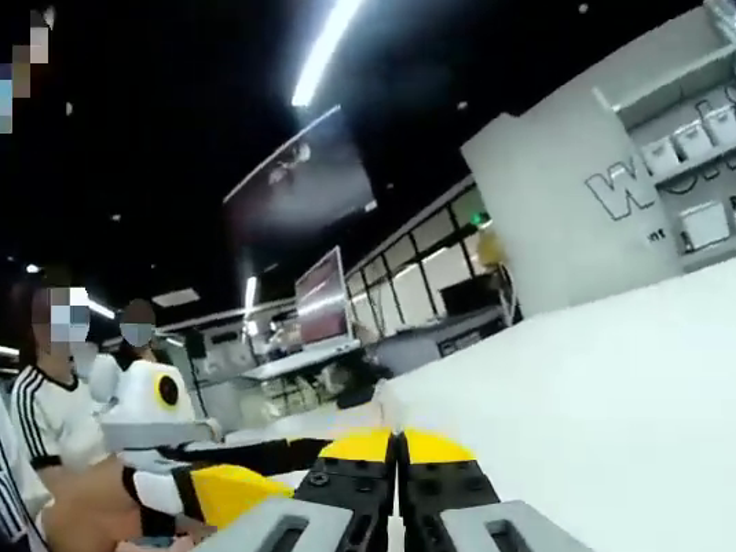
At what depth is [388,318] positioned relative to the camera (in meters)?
5.500

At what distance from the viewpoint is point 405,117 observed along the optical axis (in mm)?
2505

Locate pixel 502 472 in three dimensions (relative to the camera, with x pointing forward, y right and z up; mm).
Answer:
(182, 110, -163)

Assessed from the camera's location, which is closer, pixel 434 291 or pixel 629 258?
pixel 629 258

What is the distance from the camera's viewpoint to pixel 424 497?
2.27 inches

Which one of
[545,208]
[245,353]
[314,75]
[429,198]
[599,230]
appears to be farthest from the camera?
[245,353]

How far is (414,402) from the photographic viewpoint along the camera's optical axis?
1.605 feet

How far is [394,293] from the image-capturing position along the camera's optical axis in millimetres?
5352

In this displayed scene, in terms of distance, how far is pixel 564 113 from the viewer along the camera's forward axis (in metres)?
2.033

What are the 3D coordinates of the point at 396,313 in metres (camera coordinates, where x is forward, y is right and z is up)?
(5.332, 0.534, -0.686)

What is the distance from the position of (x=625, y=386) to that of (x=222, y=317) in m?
5.777

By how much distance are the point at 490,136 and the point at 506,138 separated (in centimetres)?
21.7

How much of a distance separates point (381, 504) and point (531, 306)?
120.49 inches

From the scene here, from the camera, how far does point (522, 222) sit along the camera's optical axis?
263.2cm

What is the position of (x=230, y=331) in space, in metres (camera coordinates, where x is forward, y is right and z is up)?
(5.112, -2.673, -1.017)

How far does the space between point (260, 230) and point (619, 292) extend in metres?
2.724

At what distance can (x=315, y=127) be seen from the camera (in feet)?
2.504

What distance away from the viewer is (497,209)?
112.33 inches

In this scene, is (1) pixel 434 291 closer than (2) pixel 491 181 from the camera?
No

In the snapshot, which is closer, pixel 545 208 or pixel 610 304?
pixel 610 304

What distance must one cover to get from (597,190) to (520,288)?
4.265ft

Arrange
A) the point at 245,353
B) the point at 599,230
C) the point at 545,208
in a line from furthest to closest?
the point at 245,353 → the point at 545,208 → the point at 599,230

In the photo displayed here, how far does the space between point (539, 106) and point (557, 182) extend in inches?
33.69
